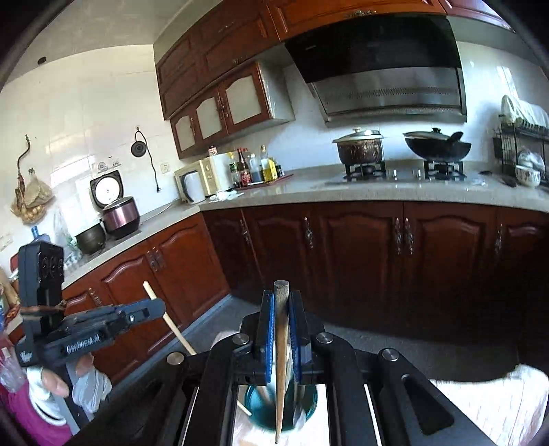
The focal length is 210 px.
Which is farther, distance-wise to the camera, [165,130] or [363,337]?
[165,130]

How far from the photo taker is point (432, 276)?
68.8 centimetres

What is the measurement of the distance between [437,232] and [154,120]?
213.2 cm

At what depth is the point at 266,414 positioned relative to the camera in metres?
0.269

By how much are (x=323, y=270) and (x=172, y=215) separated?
0.972 metres

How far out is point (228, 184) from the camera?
146.9cm

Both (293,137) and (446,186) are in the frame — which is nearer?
(446,186)

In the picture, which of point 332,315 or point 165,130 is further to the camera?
point 165,130

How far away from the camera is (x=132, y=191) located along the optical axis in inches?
54.04

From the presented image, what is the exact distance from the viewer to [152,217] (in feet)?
4.422

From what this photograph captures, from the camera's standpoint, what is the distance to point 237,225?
120.5cm

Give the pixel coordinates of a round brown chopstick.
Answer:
[281, 343]

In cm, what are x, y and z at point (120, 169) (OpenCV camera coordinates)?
(-123.2, -58.6, 126.6)

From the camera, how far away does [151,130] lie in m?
1.412

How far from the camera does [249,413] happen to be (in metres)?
0.258

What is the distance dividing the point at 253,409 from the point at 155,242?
1.110 meters

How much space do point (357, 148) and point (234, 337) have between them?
934mm

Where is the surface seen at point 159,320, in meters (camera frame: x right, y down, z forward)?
(-0.753, 0.490, 1.142)
